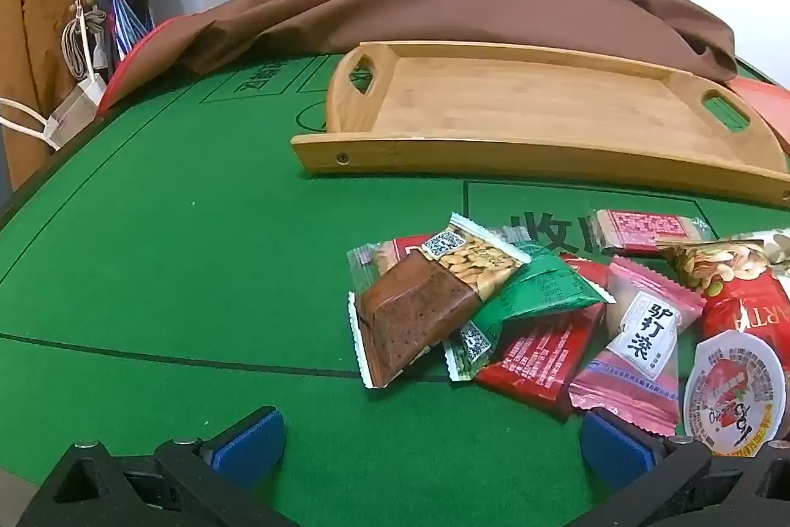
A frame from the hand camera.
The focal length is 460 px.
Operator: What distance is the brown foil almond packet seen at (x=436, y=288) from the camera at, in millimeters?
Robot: The brown foil almond packet seen at (x=436, y=288) lies at roughly 171 millimeters from the camera.
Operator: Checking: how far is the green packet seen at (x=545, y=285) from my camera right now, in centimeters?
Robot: Seen from the camera, the green packet seen at (x=545, y=285) lies at a depth of 16 centimeters.
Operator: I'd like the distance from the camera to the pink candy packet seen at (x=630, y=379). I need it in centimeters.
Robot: In this image, the depth of the pink candy packet seen at (x=630, y=379) is roughly 15 centimeters.
